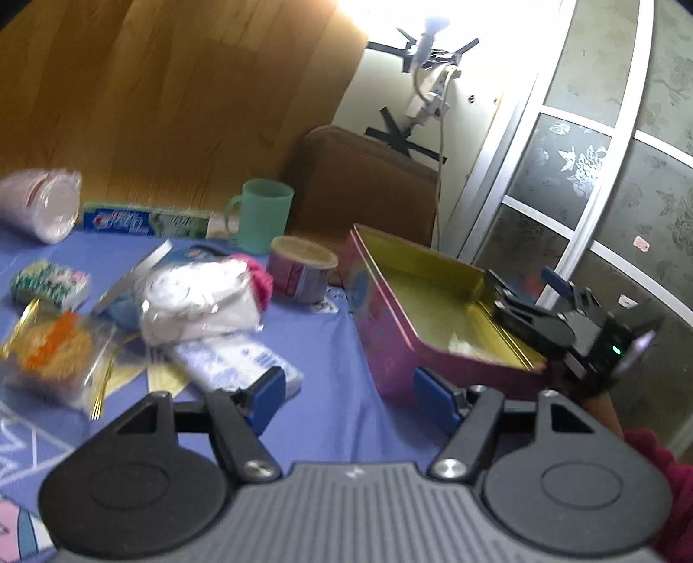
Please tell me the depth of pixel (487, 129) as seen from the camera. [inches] 27.8 inches
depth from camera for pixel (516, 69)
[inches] 24.5 inches
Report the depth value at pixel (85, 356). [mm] 156 millimetres
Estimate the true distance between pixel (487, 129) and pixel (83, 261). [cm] 88.0 centimetres
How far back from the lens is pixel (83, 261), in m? 0.274 metres
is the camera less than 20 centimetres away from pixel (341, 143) no
